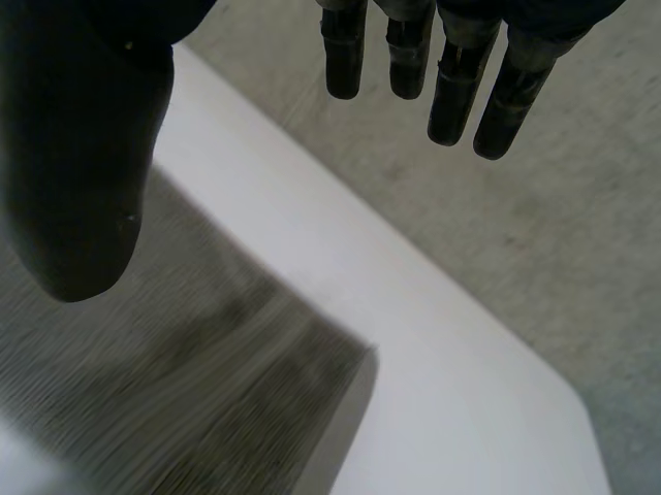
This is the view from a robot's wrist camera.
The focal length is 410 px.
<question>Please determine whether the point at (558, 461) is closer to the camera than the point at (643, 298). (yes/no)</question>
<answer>Yes</answer>
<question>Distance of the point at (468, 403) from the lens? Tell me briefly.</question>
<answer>The depth at the point at (468, 403) is 15.5 in.</answer>
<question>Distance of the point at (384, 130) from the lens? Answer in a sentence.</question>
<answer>The photo places the point at (384, 130) at a depth of 25.4 in.</answer>
